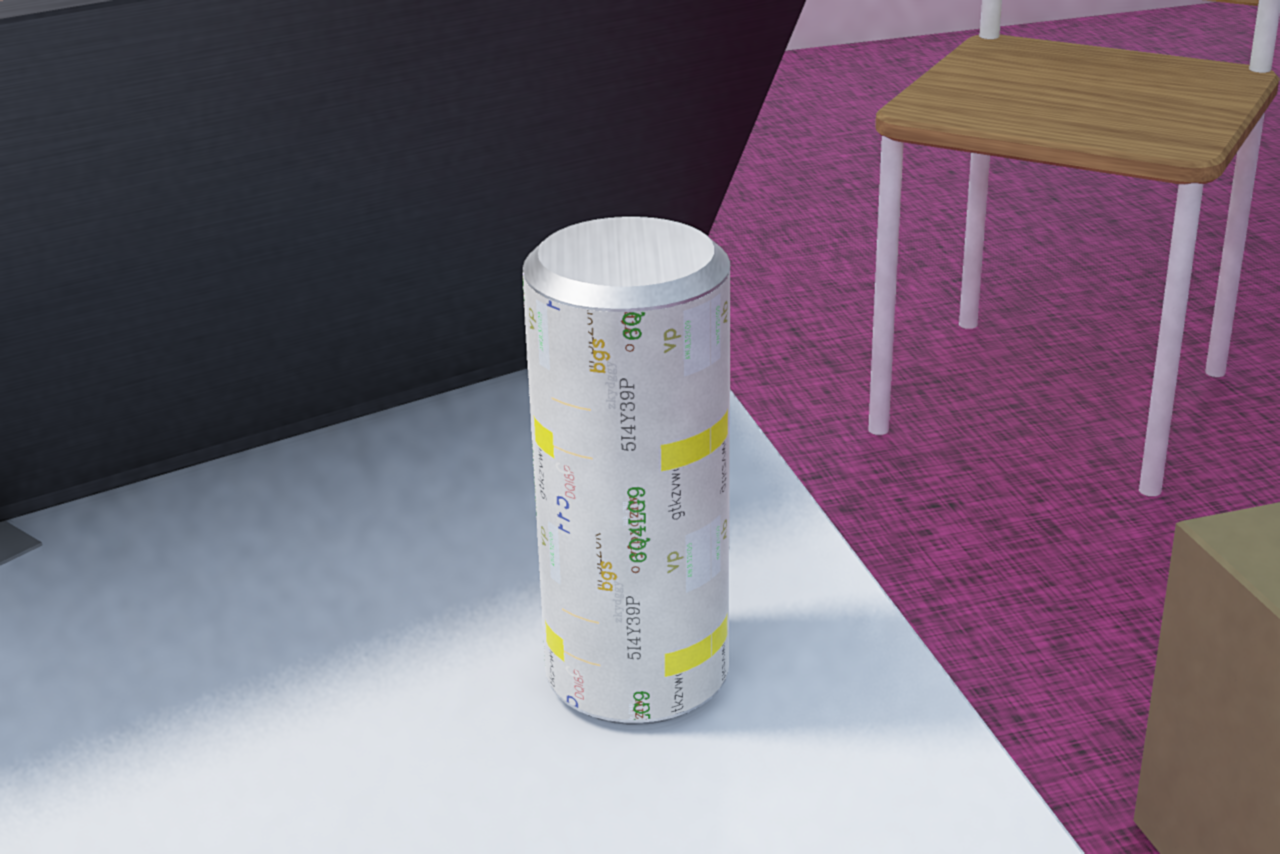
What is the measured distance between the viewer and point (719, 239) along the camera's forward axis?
123.59 inches

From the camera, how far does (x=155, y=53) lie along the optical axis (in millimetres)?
468

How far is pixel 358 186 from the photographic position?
555 millimetres

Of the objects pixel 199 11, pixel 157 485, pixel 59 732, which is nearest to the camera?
pixel 199 11

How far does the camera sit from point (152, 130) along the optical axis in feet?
1.61

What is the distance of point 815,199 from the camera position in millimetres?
3295

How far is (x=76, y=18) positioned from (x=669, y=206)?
0.26m

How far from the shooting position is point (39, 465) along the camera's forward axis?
0.59m

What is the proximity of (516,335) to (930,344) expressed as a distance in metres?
2.14

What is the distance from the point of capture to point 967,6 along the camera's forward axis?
4187 mm

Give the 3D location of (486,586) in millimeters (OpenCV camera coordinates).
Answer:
(-48, 50, 566)

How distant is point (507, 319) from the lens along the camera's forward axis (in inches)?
26.08

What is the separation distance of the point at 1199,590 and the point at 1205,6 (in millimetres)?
3094

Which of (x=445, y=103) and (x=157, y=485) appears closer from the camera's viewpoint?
(x=445, y=103)

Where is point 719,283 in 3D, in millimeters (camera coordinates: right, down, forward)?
(20, -36, 450)

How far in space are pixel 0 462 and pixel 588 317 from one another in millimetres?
241

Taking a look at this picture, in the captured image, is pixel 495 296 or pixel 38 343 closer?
pixel 38 343
